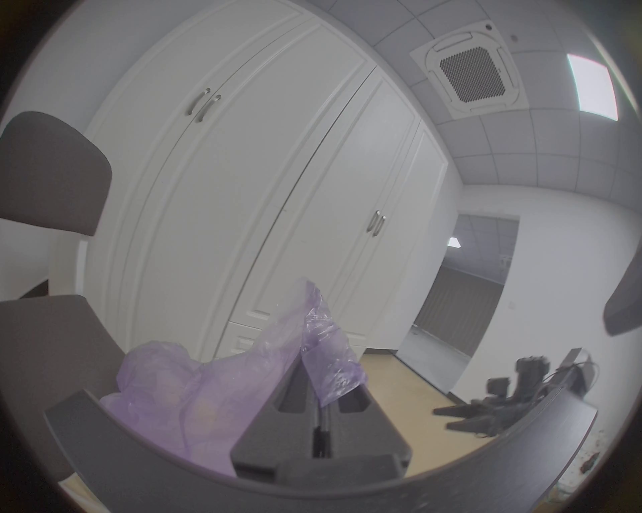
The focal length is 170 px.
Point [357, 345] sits 91.4 cm from the camera.
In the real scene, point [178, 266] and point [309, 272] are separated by 45.7 cm, point to point.
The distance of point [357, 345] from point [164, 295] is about 94.5 cm.
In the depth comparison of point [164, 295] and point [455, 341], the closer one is point [164, 295].
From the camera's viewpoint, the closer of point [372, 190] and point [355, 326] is point [372, 190].
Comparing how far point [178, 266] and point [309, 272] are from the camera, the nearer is point [178, 266].
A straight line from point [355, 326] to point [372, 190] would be 67.7 cm long.
